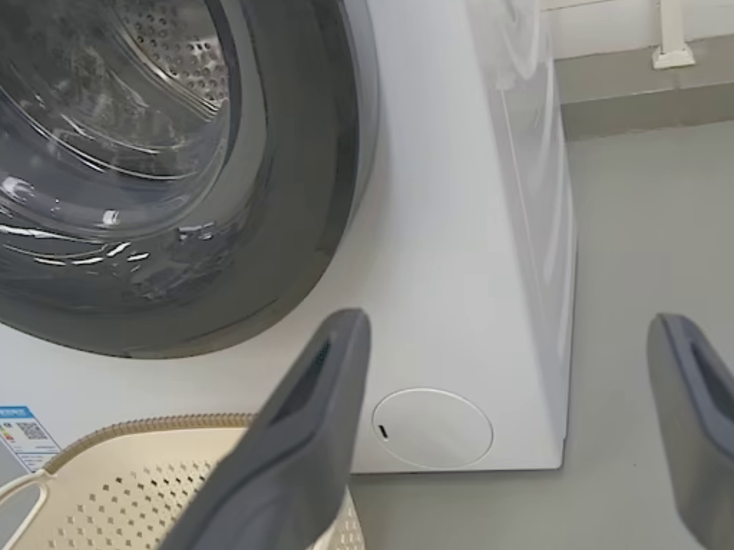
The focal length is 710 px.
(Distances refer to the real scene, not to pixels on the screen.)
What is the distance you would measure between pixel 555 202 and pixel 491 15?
26.7cm

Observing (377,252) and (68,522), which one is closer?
(377,252)

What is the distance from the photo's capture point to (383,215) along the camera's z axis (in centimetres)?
48.8

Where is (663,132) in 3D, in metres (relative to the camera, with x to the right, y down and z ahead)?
(0.491, -0.237, 1.103)

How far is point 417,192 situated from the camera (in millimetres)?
470

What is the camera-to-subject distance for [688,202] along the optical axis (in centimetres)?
90.8

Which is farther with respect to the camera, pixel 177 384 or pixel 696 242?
pixel 696 242

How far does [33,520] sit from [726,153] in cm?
95.6

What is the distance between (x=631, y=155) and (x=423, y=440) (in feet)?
2.21

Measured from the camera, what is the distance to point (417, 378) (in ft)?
1.87

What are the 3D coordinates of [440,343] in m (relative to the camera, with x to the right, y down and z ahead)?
(0.057, 0.052, 0.542)

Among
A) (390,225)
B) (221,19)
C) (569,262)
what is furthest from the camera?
(569,262)

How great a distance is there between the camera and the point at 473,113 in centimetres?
42.3

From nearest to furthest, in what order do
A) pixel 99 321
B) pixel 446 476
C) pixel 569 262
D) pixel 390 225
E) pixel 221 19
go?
pixel 221 19 → pixel 390 225 → pixel 99 321 → pixel 446 476 → pixel 569 262

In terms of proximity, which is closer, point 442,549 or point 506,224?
point 506,224

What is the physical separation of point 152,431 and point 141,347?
0.11 m

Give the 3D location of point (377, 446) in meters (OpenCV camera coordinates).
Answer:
(0.011, 0.146, 0.626)

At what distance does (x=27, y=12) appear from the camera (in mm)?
517

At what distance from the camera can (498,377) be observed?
547mm

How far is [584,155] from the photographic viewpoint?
3.642ft

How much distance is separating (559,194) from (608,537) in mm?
342

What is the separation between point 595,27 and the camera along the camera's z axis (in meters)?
1.12

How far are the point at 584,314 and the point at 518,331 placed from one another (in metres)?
0.30
